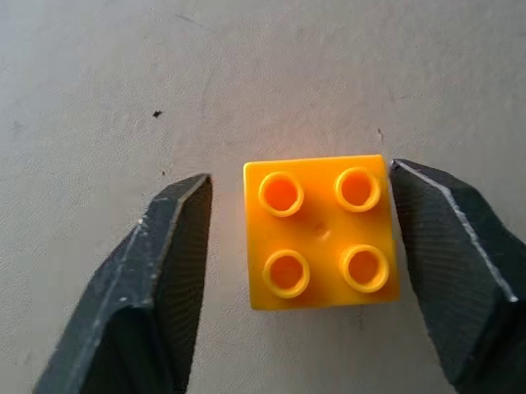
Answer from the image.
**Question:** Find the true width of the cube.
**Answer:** roughly 3.5 centimetres

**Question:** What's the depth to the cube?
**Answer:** About 9.1 centimetres from the camera.

